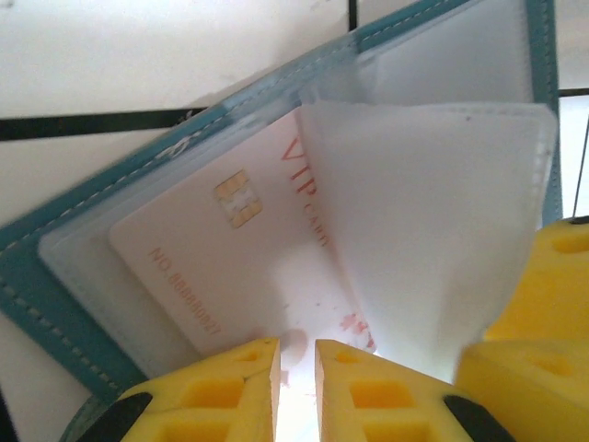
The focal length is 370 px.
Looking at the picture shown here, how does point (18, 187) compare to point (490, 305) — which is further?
point (490, 305)

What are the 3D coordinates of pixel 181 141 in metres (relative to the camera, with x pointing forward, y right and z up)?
(0.080, -0.025, 0.018)

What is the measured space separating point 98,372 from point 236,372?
0.112 feet

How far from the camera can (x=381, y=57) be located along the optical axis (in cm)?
11.0

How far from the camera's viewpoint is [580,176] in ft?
0.767

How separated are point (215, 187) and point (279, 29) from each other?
4.3 centimetres

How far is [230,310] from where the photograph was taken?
95mm

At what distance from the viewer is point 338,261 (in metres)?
0.115

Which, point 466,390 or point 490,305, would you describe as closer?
point 466,390

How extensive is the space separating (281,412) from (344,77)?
10.6cm

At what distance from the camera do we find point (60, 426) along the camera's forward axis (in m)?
0.080

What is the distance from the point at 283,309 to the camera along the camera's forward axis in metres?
0.106

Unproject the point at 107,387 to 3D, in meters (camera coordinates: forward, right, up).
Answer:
(0.083, -0.043, -0.038)

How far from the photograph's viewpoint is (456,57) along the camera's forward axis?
0.439 feet

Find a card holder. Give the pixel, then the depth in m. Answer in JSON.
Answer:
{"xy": [55, 276], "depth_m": 0.072}

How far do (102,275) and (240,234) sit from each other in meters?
0.033

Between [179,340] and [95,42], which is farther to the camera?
[179,340]

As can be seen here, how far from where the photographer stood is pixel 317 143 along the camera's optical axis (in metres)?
0.100
